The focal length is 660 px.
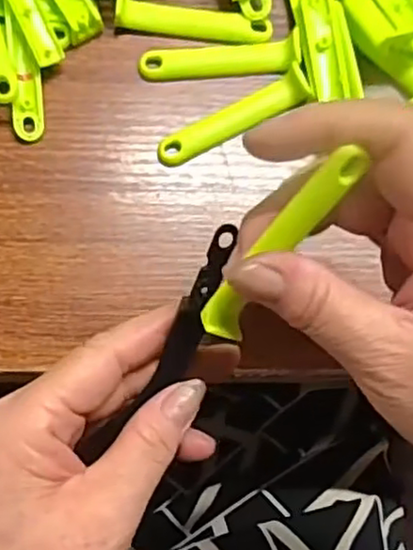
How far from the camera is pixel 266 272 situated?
0.225m

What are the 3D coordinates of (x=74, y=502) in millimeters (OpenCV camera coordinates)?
(-46, 79, 219)

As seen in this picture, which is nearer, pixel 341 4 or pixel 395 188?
pixel 395 188

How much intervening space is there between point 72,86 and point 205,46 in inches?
2.65

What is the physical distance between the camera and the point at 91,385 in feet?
0.784

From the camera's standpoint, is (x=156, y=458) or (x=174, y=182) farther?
(x=174, y=182)

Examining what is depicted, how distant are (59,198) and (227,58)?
0.348ft

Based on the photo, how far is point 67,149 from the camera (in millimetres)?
333

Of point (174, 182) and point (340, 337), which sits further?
point (174, 182)

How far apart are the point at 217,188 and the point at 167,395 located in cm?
12.2

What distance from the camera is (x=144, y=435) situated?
24.3cm

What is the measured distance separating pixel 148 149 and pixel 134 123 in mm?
15

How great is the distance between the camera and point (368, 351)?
0.225 meters

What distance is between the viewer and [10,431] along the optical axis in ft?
0.729

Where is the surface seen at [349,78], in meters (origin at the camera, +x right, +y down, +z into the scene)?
(0.065, -0.088, 0.341)

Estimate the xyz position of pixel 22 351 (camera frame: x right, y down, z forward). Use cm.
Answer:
(-8.8, 3.6, 30.9)

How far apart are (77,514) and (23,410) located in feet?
0.136

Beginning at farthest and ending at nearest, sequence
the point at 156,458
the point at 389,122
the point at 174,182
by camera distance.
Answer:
the point at 174,182, the point at 156,458, the point at 389,122

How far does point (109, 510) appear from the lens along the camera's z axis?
22.2 centimetres

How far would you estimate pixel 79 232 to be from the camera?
325mm

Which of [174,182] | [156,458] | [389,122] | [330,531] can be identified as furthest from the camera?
[330,531]

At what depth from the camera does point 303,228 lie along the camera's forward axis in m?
0.230

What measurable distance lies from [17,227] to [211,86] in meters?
0.117
